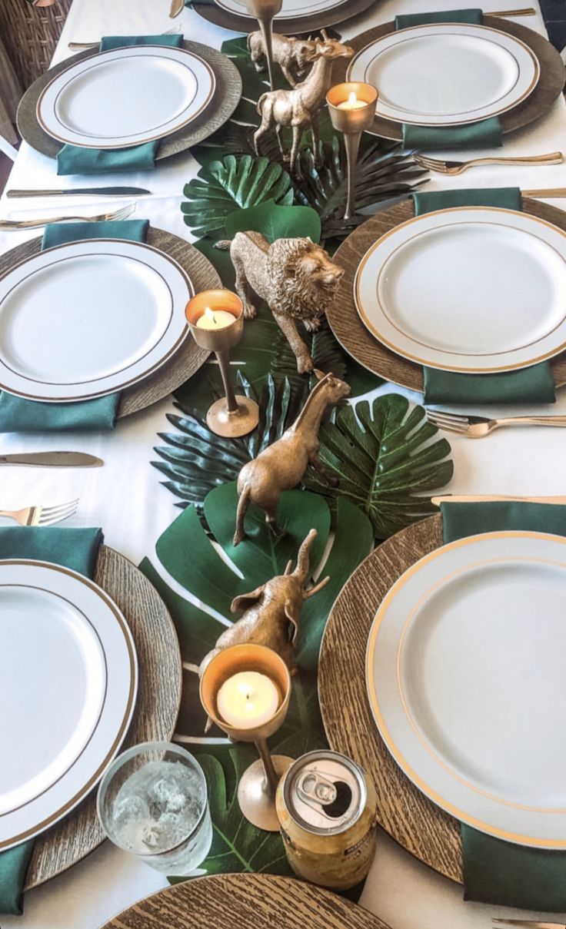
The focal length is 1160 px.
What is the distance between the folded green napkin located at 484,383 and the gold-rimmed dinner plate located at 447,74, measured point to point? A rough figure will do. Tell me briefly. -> Estimated: 56 centimetres.
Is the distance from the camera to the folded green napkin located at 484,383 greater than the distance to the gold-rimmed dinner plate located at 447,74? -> No
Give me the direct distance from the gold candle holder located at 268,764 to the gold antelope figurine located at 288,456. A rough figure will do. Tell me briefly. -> About 27 centimetres apart.
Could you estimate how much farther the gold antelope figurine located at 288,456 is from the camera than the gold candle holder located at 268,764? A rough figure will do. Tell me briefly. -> I'd say 15 centimetres.
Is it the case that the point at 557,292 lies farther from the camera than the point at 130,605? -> Yes
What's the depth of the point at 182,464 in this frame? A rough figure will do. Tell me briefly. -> 111 centimetres or so.
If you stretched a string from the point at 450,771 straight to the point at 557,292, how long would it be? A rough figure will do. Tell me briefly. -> ~54 centimetres
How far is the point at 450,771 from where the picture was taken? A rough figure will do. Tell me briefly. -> 86 centimetres.
